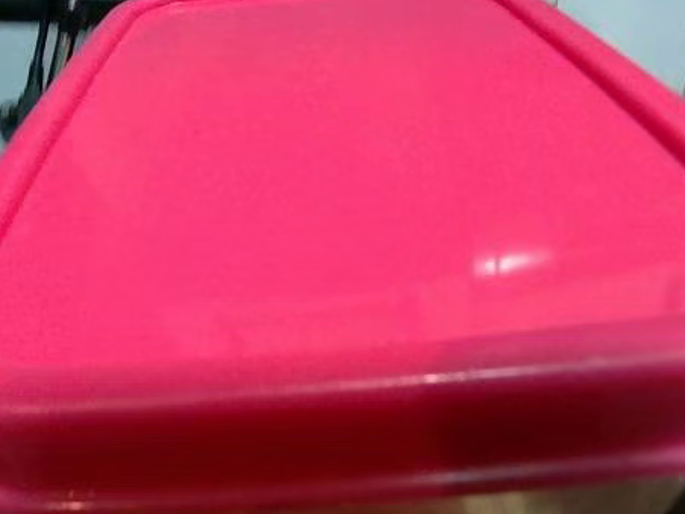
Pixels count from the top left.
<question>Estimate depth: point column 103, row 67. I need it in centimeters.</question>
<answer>Around 7.4 cm.</answer>
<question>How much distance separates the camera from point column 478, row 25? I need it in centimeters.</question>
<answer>Around 8.2 cm.</answer>
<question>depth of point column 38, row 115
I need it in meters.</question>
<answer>Around 0.063 m.</answer>
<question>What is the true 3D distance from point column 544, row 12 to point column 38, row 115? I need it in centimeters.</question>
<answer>Around 6.3 cm.</answer>
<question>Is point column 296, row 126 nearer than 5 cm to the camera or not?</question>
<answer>No.</answer>
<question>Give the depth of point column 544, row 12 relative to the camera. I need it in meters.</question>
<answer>Around 0.081 m.</answer>
